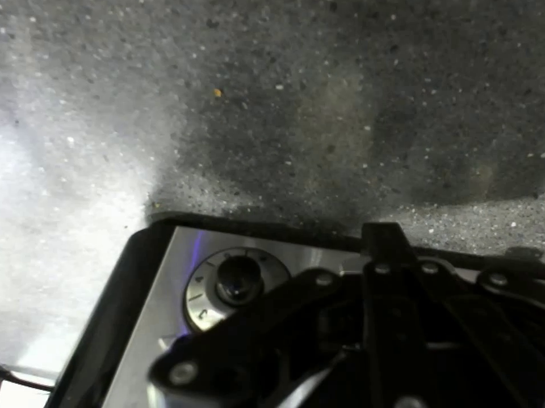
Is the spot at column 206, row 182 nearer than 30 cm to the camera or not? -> yep
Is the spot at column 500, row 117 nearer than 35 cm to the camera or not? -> yep
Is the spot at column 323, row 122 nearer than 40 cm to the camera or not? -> yep
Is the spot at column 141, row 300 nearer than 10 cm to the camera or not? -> nope
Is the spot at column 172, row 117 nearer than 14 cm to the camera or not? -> nope
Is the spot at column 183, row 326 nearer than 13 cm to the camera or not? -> nope
